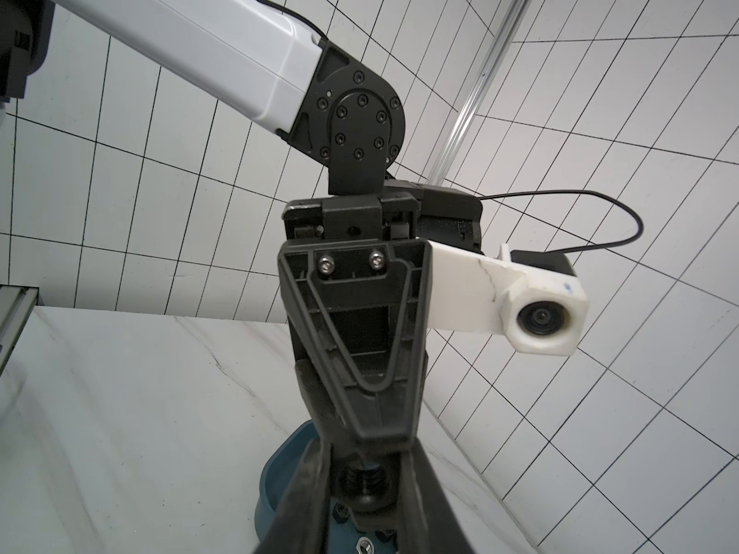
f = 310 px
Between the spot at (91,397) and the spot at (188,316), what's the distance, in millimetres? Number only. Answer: 275
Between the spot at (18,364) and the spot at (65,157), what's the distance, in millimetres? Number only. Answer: 284
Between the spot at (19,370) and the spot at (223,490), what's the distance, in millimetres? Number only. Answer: 307
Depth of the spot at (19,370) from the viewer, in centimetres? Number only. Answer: 39.7
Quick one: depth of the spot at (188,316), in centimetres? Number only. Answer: 67.7
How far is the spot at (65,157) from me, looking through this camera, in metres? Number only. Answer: 0.461
